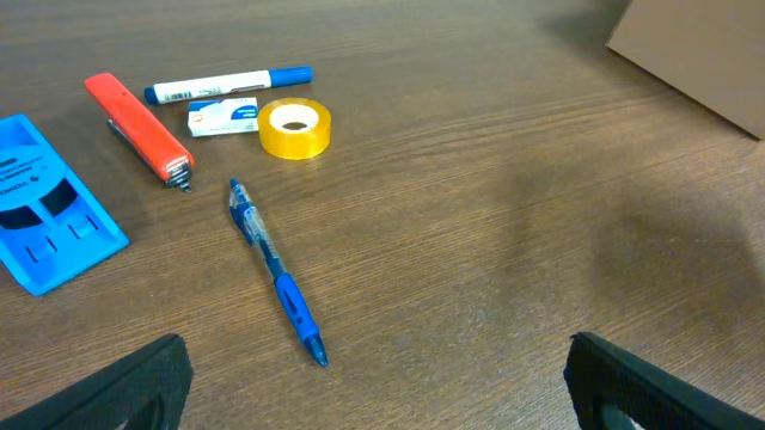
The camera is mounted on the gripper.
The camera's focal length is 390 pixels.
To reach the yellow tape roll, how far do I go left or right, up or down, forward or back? Relative to the jaws and in their own frame, the yellow tape roll is 7.1 cm to the left, 0.6 cm up and 23.9 cm forward.
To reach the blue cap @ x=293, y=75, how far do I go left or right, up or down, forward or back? Relative to the jaws and in their own frame, the blue cap @ x=293, y=75 is 8.1 cm to the left, 3.2 cm up and 29.7 cm forward.
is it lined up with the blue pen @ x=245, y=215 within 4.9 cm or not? No.
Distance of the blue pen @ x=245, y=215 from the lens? Looking through the camera, the blue pen @ x=245, y=215 is about 25.0 cm away.
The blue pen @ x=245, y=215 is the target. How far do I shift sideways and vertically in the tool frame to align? In the tool frame, pointing the fingers straight at the blue pen @ x=245, y=215 calls for a shift of 8.8 cm to the left and 3.8 cm down.
